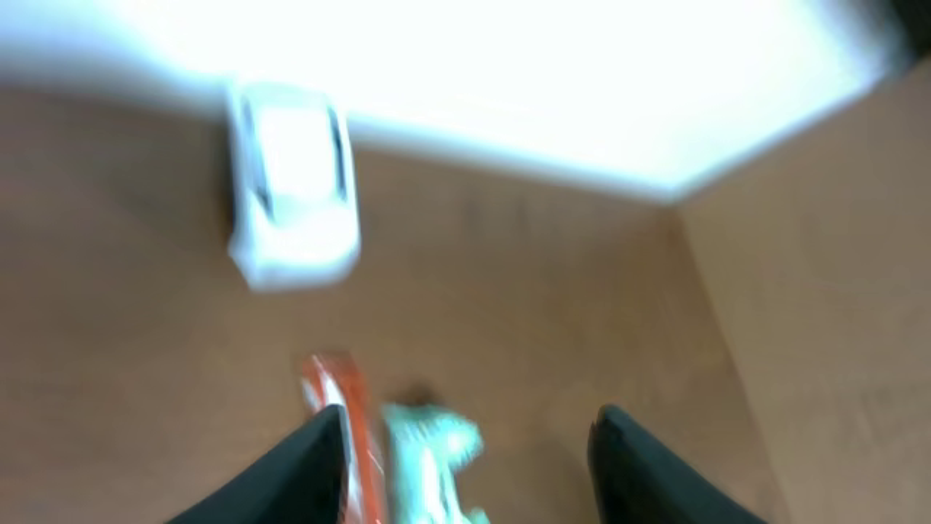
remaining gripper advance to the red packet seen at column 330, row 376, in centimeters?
21.7cm
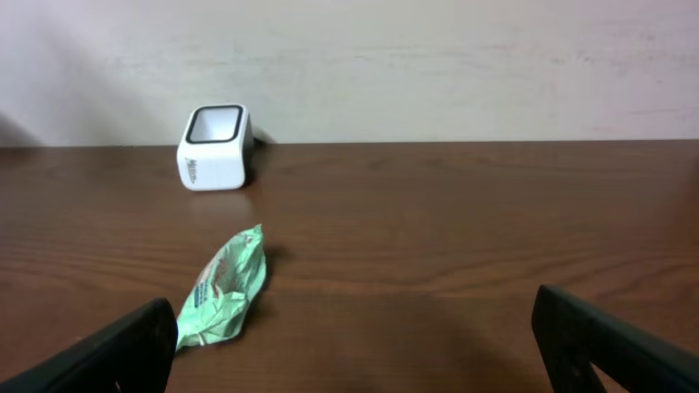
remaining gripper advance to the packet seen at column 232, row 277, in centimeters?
16.3cm
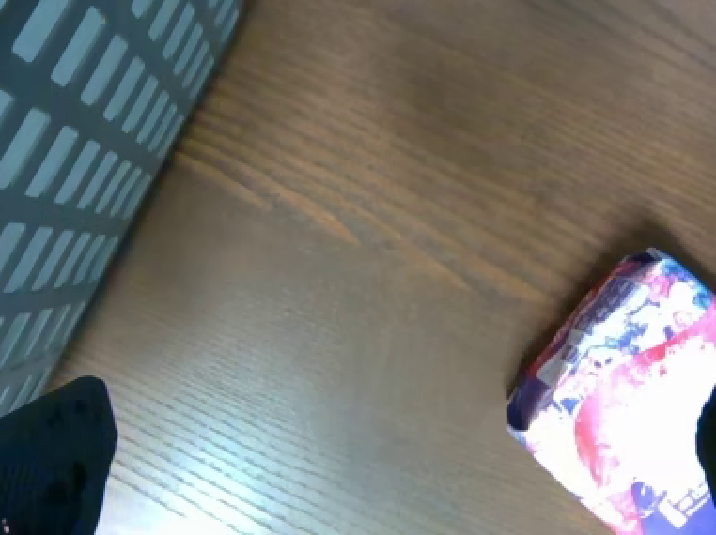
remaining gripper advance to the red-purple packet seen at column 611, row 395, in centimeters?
17.4cm
